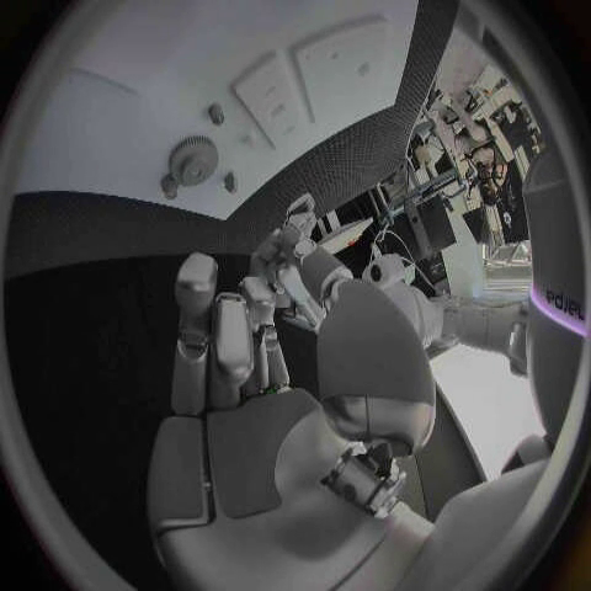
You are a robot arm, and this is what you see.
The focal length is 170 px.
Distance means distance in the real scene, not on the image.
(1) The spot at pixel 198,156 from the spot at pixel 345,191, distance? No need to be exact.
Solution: roughly 49 centimeters
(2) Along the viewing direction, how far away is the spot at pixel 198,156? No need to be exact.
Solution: roughly 15 centimeters
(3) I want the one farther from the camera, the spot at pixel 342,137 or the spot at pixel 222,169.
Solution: the spot at pixel 342,137
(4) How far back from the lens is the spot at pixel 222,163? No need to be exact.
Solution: roughly 19 centimeters
